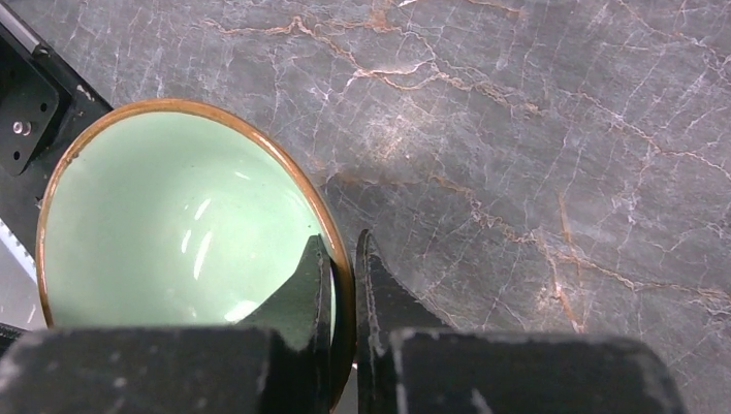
Operator: In terms of distance to the camera, which is greater: the surface at 103,399 or the surface at 425,164?
Robot: The surface at 425,164 is further.
Operator: Find the depth of the surface at 478,178.
Robot: 20.8 cm.
Operator: Judging by depth only, is the surface at 574,120 nearer to the viewer than the surface at 94,263? (Y/N)
Robot: N
Operator: Which one is more in the foreground, the surface at 243,4 or the surface at 534,258?
Robot: Pretty sure it's the surface at 534,258.
